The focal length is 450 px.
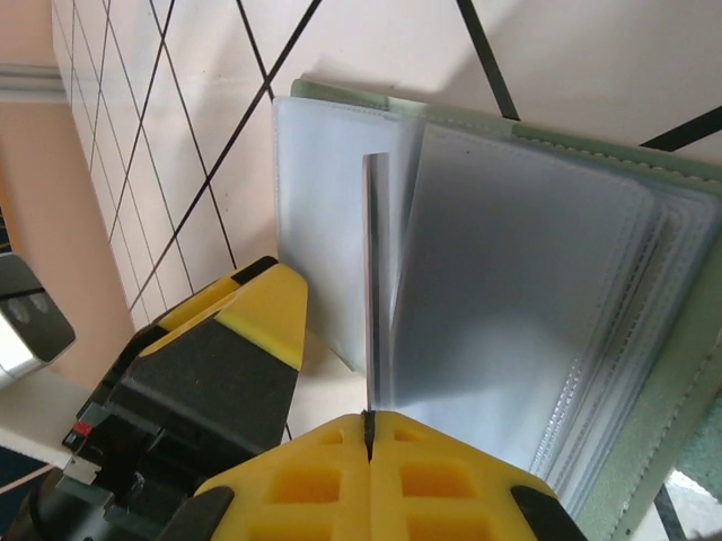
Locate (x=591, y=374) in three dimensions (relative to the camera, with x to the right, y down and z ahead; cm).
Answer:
(5.2, 2.2, 9.9)

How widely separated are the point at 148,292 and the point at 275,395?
1.260 ft

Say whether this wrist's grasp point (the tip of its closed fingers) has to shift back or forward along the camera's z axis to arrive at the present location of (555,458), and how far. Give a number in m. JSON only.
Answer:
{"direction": "forward", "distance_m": 0.021}

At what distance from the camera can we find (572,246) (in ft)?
0.31

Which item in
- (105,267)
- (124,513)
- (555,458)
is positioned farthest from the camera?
(105,267)

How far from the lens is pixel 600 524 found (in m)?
0.12

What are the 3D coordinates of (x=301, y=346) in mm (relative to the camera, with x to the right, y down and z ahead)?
(-21, 26, 162)

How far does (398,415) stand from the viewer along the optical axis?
3.50 inches

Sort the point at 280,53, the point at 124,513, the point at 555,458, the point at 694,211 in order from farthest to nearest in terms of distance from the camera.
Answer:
the point at 280,53 → the point at 124,513 → the point at 555,458 → the point at 694,211

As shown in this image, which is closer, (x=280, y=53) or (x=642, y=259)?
(x=642, y=259)

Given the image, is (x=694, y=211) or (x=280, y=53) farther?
(x=280, y=53)

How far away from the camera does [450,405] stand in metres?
0.13

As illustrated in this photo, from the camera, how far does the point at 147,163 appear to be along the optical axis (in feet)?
1.24

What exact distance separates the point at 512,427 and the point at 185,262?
297 mm

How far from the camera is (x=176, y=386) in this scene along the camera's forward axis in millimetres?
146

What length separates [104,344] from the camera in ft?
2.07

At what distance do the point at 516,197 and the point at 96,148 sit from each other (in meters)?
0.58

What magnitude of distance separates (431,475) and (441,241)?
0.07 meters

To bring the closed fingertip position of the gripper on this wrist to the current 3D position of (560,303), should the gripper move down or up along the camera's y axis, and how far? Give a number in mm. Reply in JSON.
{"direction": "up", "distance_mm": 28}

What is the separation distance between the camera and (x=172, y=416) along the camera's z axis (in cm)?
14.9

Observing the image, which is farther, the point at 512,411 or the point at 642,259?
the point at 512,411

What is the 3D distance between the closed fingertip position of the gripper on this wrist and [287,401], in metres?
0.07

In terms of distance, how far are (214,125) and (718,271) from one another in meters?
0.24

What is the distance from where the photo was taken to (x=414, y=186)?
0.421 feet

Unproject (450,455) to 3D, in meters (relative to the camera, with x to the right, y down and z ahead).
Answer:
(0.014, 0.029, 0.071)

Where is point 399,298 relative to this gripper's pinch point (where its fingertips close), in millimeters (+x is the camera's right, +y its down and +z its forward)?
(10, -27, 48)

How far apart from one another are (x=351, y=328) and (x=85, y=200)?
2.176 ft
